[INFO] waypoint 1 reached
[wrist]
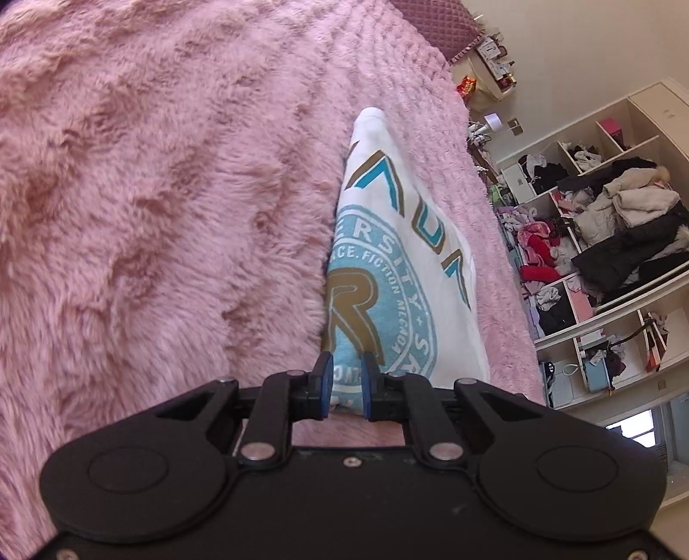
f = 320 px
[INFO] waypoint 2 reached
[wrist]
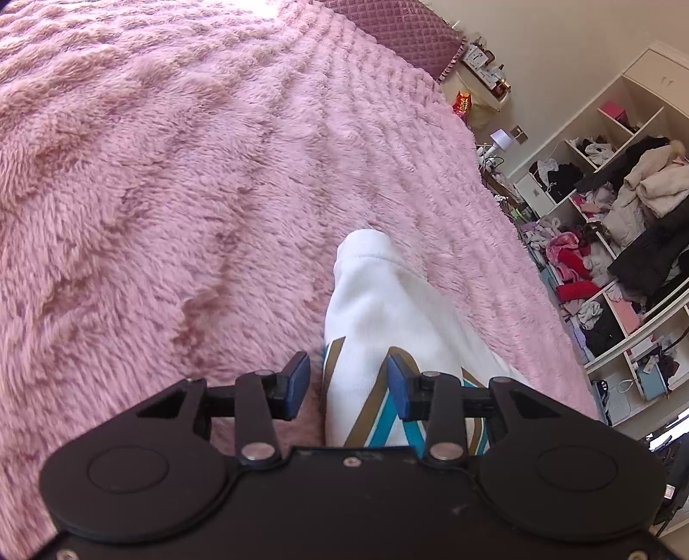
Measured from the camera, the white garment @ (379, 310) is 18.6 cm away.
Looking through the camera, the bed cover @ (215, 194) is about 19.8 cm away.
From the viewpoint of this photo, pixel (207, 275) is 16.3 cm away.
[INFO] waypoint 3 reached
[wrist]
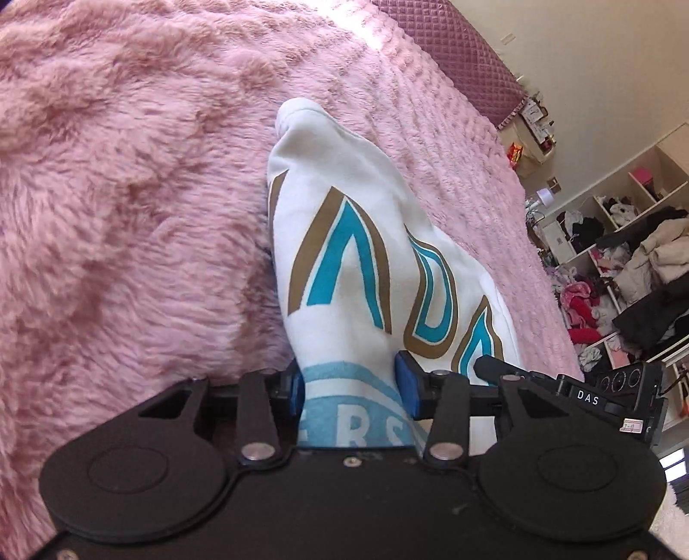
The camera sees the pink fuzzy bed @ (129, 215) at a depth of 10.4 cm.
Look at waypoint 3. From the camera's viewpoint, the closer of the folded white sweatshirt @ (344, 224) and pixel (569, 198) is the folded white sweatshirt @ (344, 224).
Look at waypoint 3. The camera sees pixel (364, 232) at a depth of 15.9 cm.
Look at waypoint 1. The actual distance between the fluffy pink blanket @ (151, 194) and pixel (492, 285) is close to 56.1 cm.
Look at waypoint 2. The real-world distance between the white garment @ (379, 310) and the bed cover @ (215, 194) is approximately 13.1 cm.
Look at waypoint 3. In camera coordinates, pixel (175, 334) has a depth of 10.0 cm.
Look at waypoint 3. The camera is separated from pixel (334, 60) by 45.1 cm.
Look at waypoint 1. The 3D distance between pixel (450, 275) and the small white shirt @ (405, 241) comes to 8.7 cm.
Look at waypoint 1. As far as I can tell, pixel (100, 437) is 5.1 cm from the camera.
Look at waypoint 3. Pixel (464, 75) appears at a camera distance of 150.3 cm.
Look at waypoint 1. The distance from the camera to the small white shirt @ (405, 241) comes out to 29.9 cm.
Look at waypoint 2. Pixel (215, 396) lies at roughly 8.9 cm from the camera.
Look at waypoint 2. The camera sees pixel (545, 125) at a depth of 205.3 cm.
